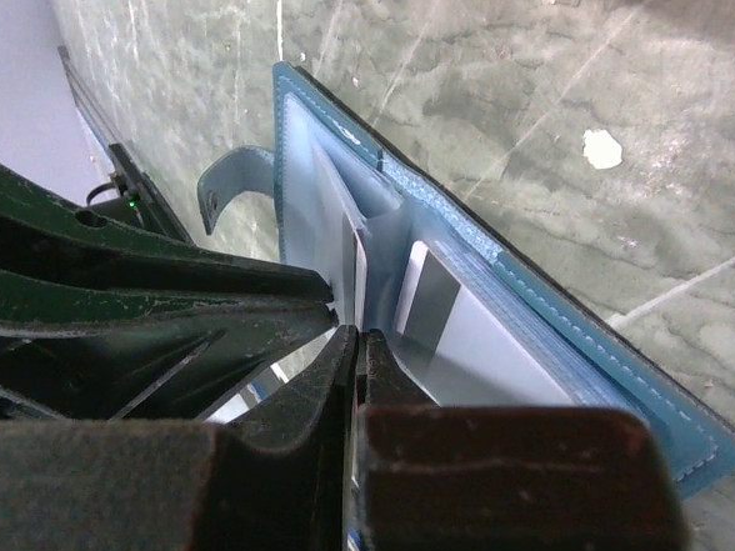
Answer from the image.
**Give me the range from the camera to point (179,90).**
274 millimeters

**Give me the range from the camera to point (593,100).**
84 millimeters

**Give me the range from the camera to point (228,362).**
170 millimeters

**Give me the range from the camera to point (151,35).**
279 millimeters

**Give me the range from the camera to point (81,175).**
689 millimeters

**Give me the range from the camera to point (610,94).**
81 millimeters

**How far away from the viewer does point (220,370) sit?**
171 millimeters

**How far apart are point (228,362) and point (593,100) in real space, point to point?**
136 millimeters

